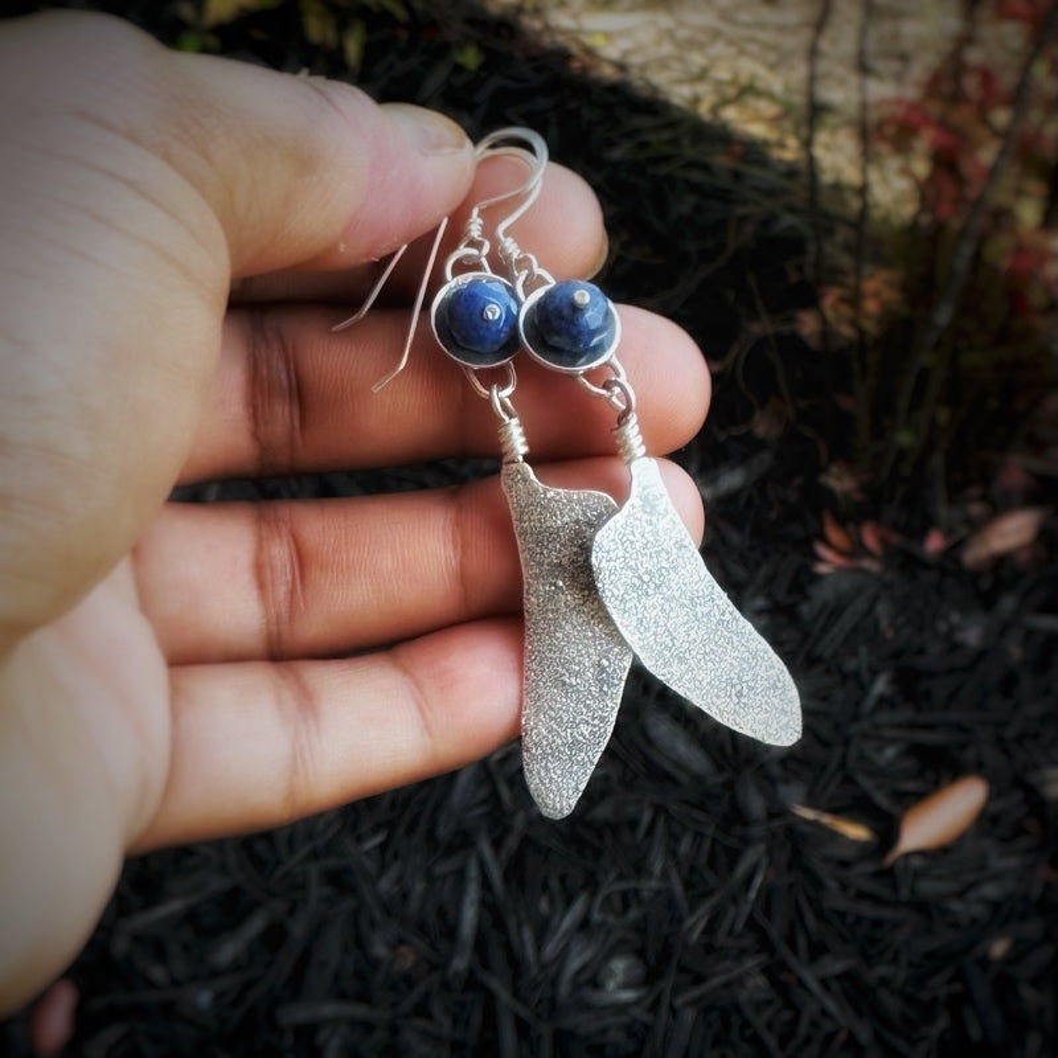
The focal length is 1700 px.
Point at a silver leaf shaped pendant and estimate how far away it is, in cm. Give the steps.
Location: (562, 639)
Edge pixels: (554, 488), (570, 811)
Span in the image = √((570 − 554)² + (811 − 488)²) = 323 px
Real span ≈ 3.1 cm
Distance = focal length × real span / span in the image = 1700 × 3.1 / 323 = 16.3 cm
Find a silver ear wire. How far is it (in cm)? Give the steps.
Location: (471, 233)
Edge pixels: (373, 392), (540, 138)
Span in the image = √((540 − 373)² + (392 − 138)²) = 304 px
Real span ≈ 3.1 cm
Distance = focal length × real span / span in the image = 1700 × 3.1 / 304 = 17.3 cm
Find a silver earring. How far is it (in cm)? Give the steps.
Location: (583, 530)
Edge pixels: (478, 144), (742, 732)
Span in the image = √((742 − 478)² + (732 − 144)²) = 645 px
Real span ≈ 6.1 cm
Distance = focal length × real span / span in the image = 1700 × 6.1 / 645 = 16.1 cm
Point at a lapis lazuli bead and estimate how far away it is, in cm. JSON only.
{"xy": [571, 325], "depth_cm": 15.9}
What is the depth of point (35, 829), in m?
0.14
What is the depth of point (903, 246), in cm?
18.7
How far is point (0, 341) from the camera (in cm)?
13.6
